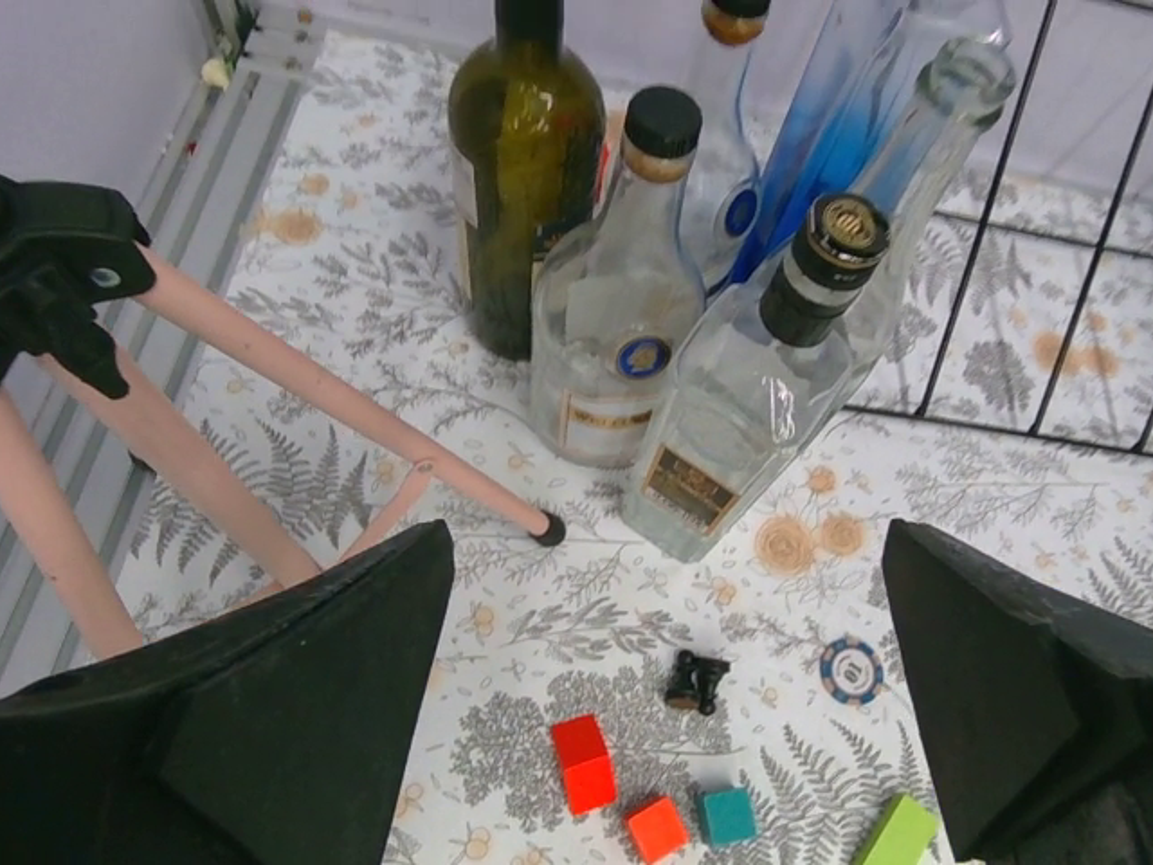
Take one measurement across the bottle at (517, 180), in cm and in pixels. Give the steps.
Real span ≈ 6.7 cm
Opposite edges: (454, 180), (595, 180)
Span in pixels = 595 - 454 = 141 px
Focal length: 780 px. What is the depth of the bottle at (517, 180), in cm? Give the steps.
Depth = focal length · real span / span in pixels = 780 · 6.7 / 141 = 37.1 cm
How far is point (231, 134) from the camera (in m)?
0.564
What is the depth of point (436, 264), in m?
0.536
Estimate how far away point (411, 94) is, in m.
0.590
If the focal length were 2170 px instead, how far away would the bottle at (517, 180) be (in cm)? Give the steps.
Depth = focal length · real span / span in pixels = 2170 · 6.7 / 141 = 103.1 cm
